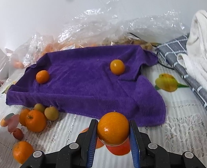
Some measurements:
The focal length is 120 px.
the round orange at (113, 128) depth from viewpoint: 9.8 centimeters.
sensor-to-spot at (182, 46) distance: 26.9 centimeters.
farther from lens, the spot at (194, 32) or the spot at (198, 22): The spot at (194, 32).
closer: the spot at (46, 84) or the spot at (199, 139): The spot at (199, 139).
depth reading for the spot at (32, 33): 50.0 centimeters.
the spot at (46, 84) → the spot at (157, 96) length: 27.3 centimeters.
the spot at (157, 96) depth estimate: 17.4 centimeters.
